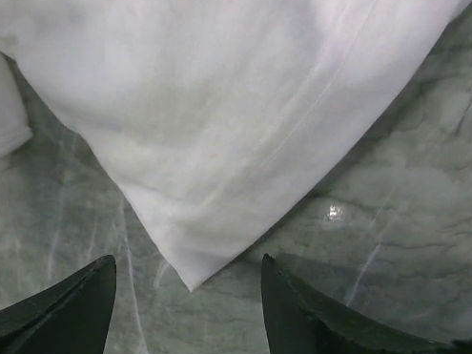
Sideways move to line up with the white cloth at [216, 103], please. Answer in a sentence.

Compared with the fingertips, the white cloth at [216, 103] sits off to the side by 0.010 meters to the right.

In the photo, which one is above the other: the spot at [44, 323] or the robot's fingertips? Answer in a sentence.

In the photo, the robot's fingertips are above the spot at [44, 323].

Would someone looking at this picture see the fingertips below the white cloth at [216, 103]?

Yes.

